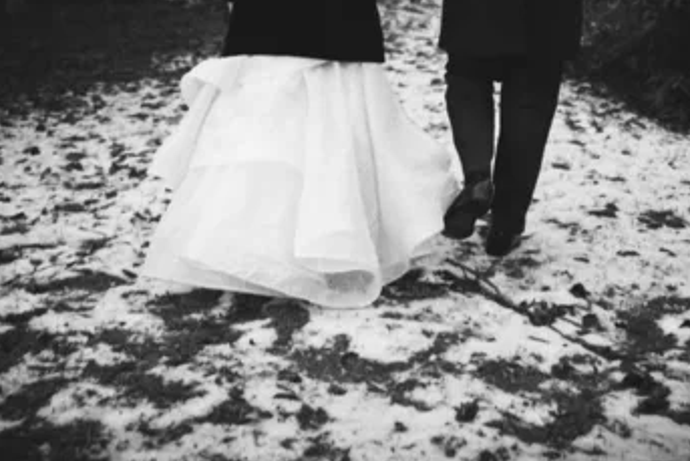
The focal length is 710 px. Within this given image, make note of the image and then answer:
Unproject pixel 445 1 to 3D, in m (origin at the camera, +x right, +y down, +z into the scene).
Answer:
(0.44, -1.00, 3.02)

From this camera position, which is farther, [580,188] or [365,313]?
[580,188]

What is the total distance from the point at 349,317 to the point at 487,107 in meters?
1.10

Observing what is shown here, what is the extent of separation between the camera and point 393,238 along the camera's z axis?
9.24 feet

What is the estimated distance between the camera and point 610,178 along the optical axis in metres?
4.26

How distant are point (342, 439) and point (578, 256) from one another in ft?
5.39

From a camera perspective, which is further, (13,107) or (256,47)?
(13,107)

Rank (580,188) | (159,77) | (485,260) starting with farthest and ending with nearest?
(159,77) > (580,188) > (485,260)

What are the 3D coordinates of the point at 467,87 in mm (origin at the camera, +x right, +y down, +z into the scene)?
(532, -620, 3033)

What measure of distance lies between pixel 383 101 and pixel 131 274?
1.32 metres

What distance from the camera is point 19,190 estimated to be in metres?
4.16

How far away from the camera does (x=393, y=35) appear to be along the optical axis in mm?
8627

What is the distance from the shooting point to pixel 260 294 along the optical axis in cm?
289

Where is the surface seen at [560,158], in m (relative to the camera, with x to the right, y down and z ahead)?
(1.40, -0.47, 4.59)

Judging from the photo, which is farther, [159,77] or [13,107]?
[159,77]

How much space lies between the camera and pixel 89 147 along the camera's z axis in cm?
490

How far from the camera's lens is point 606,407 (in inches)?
86.3

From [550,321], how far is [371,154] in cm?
92

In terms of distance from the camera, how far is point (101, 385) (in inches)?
92.3

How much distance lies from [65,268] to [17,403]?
1.01m

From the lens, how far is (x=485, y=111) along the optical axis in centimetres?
304

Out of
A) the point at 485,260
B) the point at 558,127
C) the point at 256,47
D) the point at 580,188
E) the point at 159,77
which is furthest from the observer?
the point at 159,77

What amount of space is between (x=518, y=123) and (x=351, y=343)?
1.17 meters
